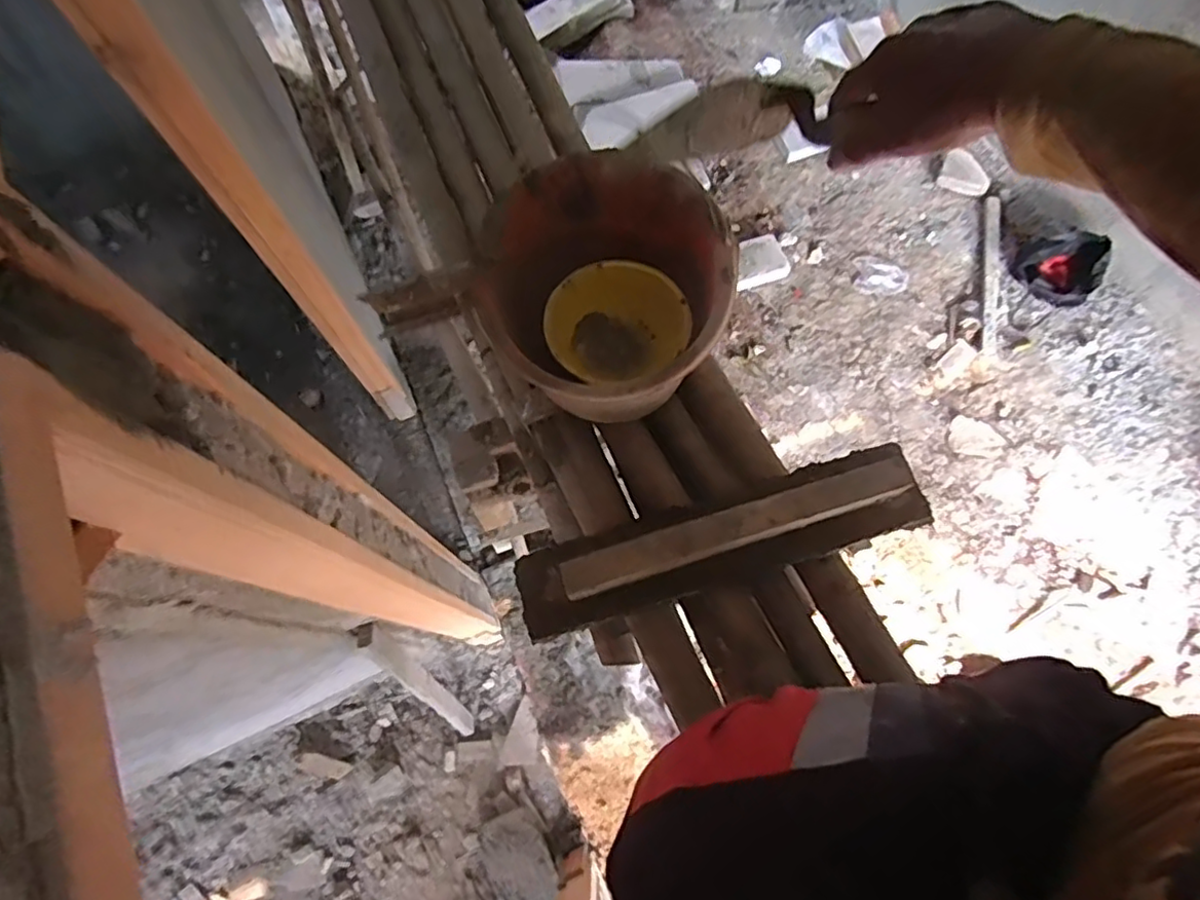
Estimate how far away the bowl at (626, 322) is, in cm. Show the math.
Endpoints: (543, 324), (693, 324)
True size ≈ 16.3 cm
Apparent size = 693 - 543 = 150 px
Focal length ≈ 640 px
Depth = focal length * true size / apparent size = 640 * 16.3 / 150 = 69.5 cm
